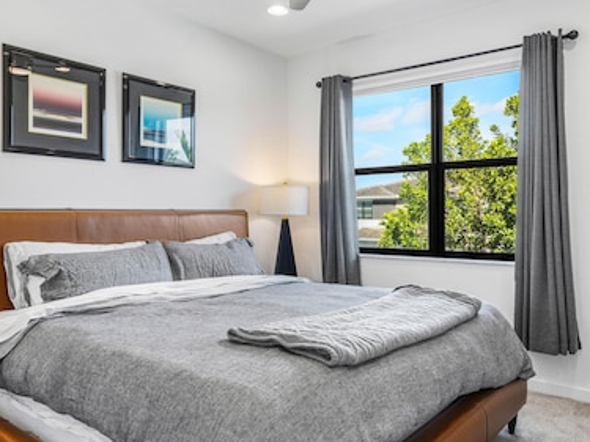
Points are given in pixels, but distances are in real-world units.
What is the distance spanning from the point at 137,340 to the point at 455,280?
2.64m

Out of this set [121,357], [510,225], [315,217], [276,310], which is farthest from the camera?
[315,217]

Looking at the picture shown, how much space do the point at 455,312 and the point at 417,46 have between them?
248 centimetres

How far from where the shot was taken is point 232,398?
139 centimetres

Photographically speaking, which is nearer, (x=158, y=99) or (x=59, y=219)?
(x=59, y=219)

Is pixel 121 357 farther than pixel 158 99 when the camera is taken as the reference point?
No

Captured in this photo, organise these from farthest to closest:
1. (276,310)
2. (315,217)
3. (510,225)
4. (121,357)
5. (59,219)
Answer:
(315,217)
(510,225)
(59,219)
(276,310)
(121,357)

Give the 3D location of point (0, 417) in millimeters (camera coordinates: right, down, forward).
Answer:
(-1229, 823, 2211)

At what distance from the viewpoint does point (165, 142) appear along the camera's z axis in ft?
12.6

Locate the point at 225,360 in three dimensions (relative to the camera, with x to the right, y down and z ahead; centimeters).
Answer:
(-21, 43, 162)

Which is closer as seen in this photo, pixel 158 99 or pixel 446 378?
pixel 446 378

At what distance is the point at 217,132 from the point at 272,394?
3.15 metres

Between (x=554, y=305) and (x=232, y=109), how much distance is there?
284 cm

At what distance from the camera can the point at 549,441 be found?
2692mm

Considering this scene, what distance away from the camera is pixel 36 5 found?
3.11 meters

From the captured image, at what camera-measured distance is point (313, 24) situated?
160 inches

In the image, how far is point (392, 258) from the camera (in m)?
4.20

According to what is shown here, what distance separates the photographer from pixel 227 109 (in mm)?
4337

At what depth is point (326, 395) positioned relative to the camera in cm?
148

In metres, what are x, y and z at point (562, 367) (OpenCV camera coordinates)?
(1.75, 0.96, 3.38)

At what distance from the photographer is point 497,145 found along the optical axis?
3770 millimetres

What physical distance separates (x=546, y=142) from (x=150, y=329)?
2656 mm

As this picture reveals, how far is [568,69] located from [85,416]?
3.34 m
